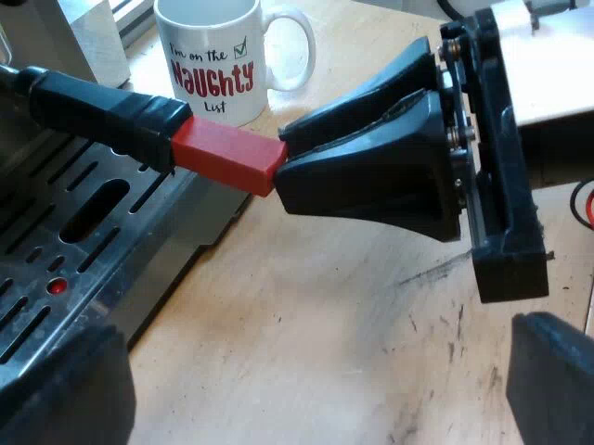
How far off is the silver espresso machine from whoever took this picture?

Its depth is about 337 mm.

